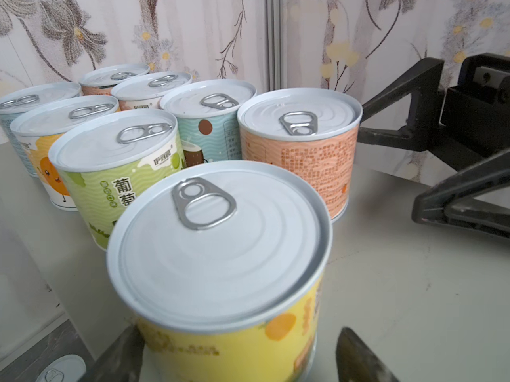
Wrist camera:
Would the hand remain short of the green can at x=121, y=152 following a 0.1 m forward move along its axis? No.
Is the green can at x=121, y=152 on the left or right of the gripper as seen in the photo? Pretty sure it's left.
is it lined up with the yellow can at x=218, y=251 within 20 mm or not No.
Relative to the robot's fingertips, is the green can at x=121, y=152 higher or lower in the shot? In the shot, the green can at x=121, y=152 appears higher than the robot's fingertips.
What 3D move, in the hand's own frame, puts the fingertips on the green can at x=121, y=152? Go 0.064 m left, 0.037 m up and 0.078 m forward.
